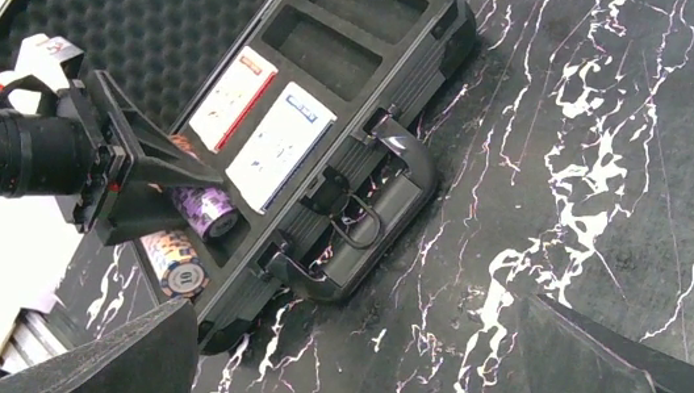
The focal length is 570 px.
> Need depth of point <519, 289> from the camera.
0.326 meters
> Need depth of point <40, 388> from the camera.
0.085 meters
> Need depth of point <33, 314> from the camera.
0.733 meters
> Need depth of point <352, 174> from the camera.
0.421 meters
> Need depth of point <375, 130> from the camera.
0.396 meters
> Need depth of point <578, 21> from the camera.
0.384 meters
